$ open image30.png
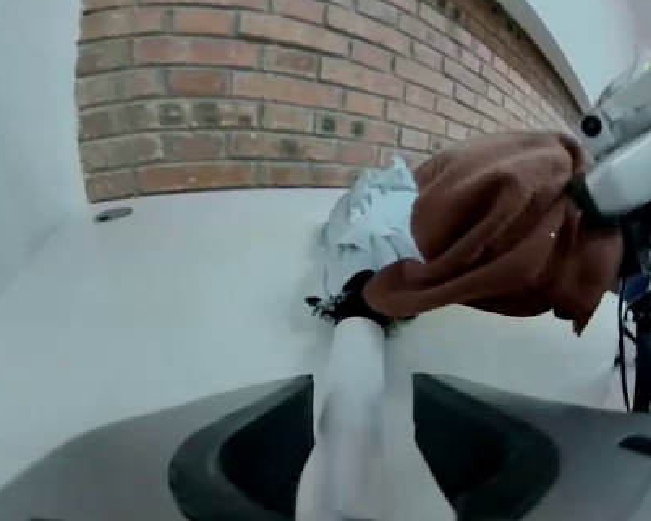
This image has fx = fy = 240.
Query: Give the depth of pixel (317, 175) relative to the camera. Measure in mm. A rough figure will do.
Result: 585 mm.
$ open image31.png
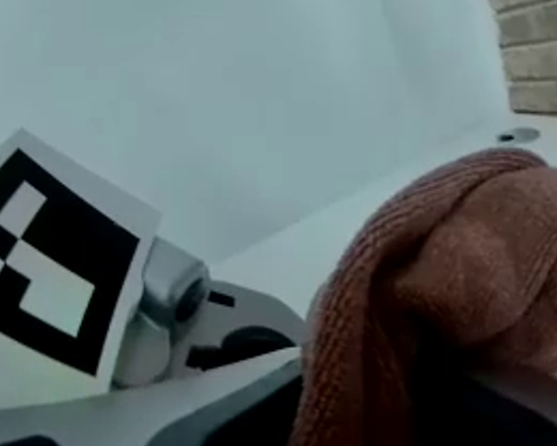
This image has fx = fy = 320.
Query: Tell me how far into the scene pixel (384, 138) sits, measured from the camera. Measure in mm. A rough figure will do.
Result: 466 mm.
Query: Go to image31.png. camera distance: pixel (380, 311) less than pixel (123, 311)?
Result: Yes.
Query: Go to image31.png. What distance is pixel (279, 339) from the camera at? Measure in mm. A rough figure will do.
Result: 161 mm.
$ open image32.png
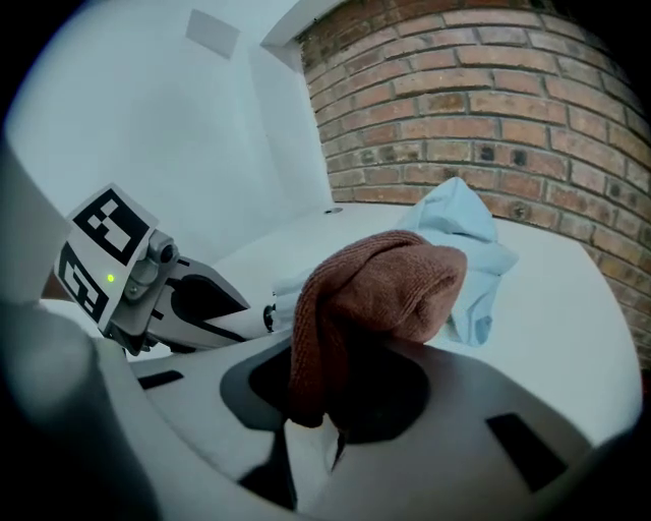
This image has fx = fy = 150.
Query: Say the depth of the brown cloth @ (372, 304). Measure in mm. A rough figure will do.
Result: 82 mm.
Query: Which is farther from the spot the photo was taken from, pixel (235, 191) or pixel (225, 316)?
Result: Pixel (235, 191).
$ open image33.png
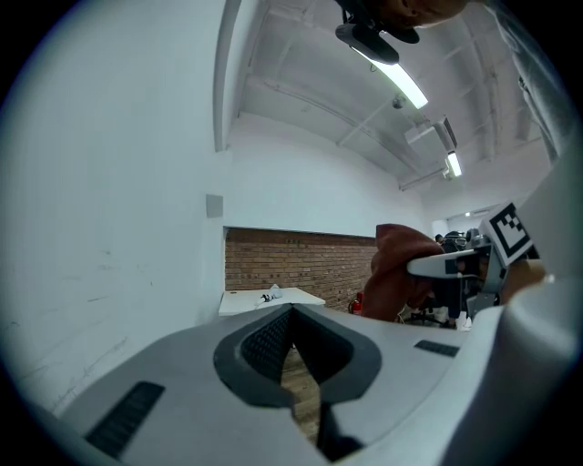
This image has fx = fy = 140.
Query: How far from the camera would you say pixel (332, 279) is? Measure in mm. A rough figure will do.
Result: 1915 mm.
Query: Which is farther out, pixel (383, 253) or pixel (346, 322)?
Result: Pixel (383, 253).
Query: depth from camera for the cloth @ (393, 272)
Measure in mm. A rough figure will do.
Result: 191 mm.
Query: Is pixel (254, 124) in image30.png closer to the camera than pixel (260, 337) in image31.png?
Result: No.
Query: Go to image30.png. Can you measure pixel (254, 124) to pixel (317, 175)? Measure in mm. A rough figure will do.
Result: 189 mm.
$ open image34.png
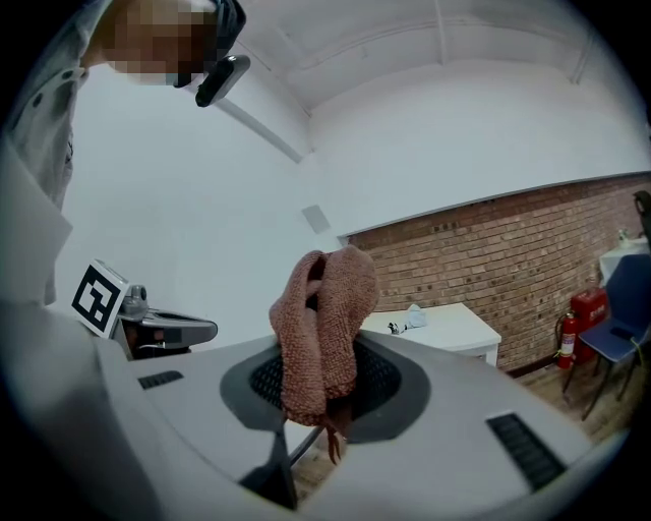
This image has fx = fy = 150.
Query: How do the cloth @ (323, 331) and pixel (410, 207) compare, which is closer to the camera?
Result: The cloth @ (323, 331).
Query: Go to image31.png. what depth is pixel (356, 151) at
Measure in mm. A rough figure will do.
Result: 468 mm.
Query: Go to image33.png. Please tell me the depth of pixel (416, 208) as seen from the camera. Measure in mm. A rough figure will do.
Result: 3520 mm.
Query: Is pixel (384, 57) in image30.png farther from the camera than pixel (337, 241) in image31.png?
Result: Yes.
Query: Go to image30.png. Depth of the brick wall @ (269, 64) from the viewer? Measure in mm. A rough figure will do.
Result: 419 mm.
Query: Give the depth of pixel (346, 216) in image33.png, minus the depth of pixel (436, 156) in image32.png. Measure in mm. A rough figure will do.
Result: 1759 mm.
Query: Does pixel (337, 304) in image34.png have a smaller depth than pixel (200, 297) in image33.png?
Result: Yes.
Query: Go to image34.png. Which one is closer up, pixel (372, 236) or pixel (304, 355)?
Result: Pixel (304, 355).
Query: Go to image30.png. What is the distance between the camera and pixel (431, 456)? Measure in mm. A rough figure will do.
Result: 75 mm.
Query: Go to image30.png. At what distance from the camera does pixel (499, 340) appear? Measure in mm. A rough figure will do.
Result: 189 mm.
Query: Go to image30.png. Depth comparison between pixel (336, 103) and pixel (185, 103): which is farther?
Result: Pixel (336, 103).
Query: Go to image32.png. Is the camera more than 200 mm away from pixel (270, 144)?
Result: Yes.
